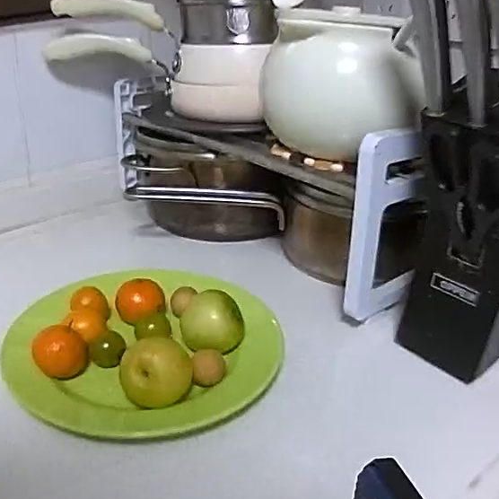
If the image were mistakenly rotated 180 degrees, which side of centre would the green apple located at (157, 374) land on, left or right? right
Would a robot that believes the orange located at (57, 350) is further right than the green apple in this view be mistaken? yes
